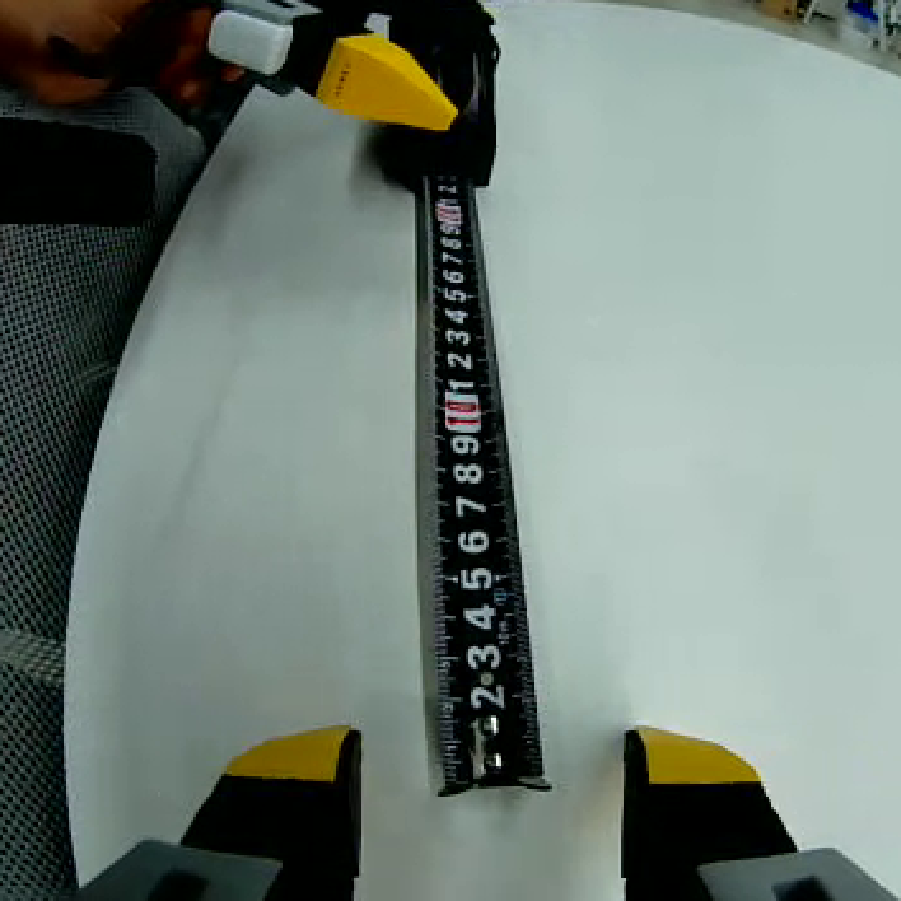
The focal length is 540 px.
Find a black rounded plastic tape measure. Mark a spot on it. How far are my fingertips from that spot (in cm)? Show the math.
Where the fingertips would meet: pixel (510, 710), depth ≈ 12.5 cm
Black rounded plastic tape measure: pixel (489, 741), depth ≈ 11.4 cm
Ahead = object depth - fingertip depth = 11.4 - 12.5 = -1.1 cm
Right of the fingertips ≈ -0.5 cm
Down from the fingertips ≈ 0.3 cm
Distance = √(ahead² + right² + down²) = √((-1.1)² + (-0.5)² + 0.3²) = 1.2 cm
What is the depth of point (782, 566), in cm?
14.3
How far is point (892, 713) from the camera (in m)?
0.12
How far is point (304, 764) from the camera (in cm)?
8.3
